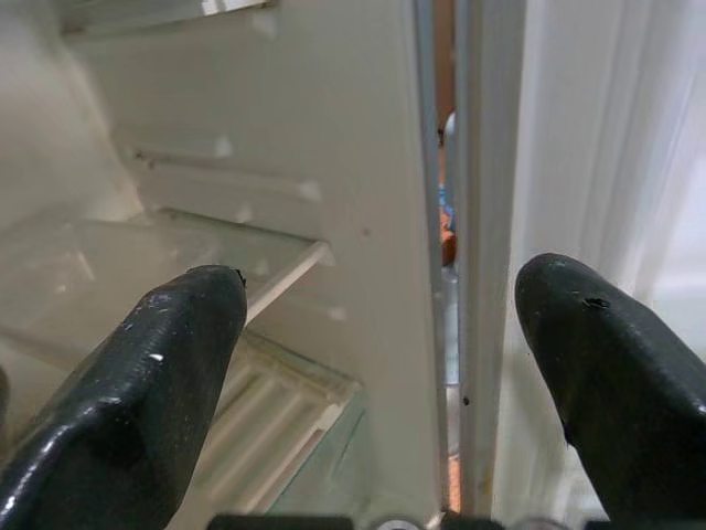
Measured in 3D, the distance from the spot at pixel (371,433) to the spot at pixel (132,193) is 37 centimeters.
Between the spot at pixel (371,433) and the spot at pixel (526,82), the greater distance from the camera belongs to the spot at pixel (371,433).
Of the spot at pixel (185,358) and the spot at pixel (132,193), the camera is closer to the spot at pixel (185,358).
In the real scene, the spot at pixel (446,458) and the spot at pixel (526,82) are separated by 38 centimeters, point to point.
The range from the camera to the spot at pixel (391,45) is 24 centimeters.
